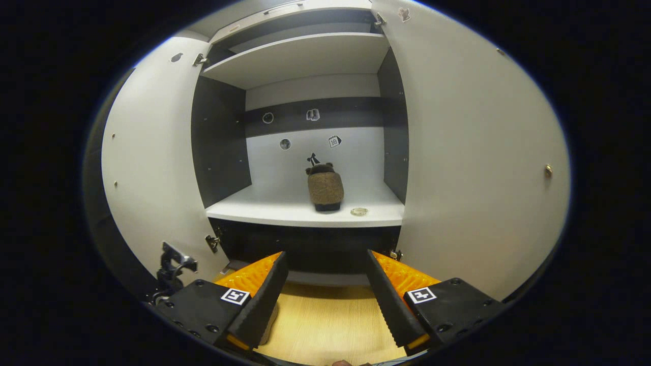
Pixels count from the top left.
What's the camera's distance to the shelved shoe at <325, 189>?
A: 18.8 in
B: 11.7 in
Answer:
B
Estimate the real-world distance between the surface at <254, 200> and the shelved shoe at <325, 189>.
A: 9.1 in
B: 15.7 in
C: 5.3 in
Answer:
A
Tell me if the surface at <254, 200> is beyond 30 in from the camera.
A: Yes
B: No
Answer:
B
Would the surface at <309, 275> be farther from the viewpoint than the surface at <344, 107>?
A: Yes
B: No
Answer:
B
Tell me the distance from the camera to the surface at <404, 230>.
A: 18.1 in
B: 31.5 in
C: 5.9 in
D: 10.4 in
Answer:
D
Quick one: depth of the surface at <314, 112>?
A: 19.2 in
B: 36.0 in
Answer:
A
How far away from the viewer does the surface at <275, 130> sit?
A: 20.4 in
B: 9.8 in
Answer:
A
